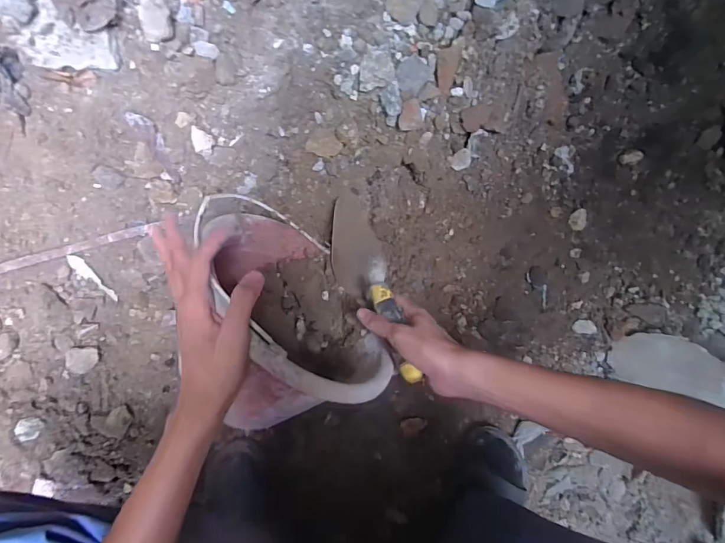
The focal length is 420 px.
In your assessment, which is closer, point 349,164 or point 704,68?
point 349,164

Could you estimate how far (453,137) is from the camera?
2.025ft

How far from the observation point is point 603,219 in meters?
0.711

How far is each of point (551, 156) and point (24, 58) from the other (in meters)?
0.744

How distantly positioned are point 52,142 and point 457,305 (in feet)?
1.909

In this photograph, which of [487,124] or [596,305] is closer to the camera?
[487,124]

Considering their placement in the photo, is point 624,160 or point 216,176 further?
point 624,160

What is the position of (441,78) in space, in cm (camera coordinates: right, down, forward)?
(11.2, -27.3, 58.9)

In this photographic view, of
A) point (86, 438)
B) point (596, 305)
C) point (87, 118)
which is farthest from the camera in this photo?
point (596, 305)

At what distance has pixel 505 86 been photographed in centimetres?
59.5

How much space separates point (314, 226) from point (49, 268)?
359 millimetres

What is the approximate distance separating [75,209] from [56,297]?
12.9 cm

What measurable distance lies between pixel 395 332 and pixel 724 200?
2.156ft

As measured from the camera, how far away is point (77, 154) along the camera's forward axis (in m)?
0.521

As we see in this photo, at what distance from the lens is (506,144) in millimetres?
652

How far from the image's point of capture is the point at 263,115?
0.575m

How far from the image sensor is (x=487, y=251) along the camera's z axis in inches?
26.17

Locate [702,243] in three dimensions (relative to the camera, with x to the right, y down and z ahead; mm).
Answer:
(566, -47, 693)

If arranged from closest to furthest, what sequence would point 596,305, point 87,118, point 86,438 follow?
point 87,118
point 86,438
point 596,305

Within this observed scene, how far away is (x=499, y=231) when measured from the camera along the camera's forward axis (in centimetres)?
67.3

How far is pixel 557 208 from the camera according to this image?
69.0 centimetres

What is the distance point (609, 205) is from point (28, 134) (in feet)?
2.819

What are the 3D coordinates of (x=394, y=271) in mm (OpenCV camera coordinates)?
(48, 0, 630)
